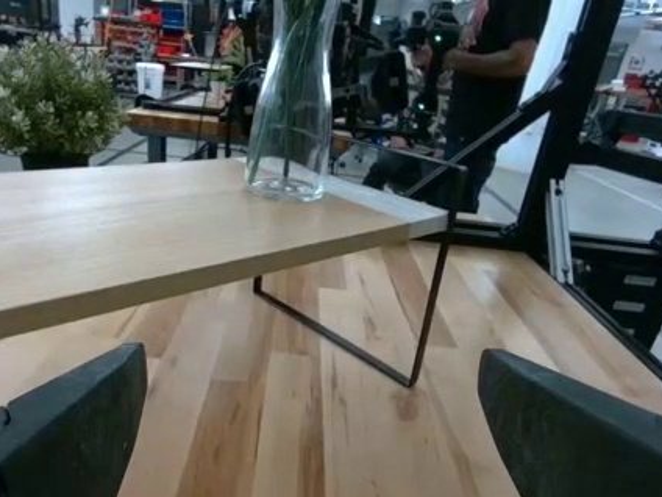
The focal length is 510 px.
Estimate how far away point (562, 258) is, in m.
0.672
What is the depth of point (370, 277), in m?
0.614
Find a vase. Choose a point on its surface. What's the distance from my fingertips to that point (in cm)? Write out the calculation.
Where the fingertips would meet: at (321, 373), depth ~ 11.0 cm
Vase: at (291, 130), depth ~ 34.0 cm
Ahead = object depth - fingertip depth = 34.0 - 11.0 = 23.0 cm
Right of the fingertips ~ 0.1 cm
Down from the fingertips ~ -12.3 cm
Total distance = sqrt(ahead**2 + right**2 + down**2) = sqrt(23.0**2 + 0.1**2 + (-12.3)**2) = 26.1 cm
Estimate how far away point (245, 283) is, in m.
0.564
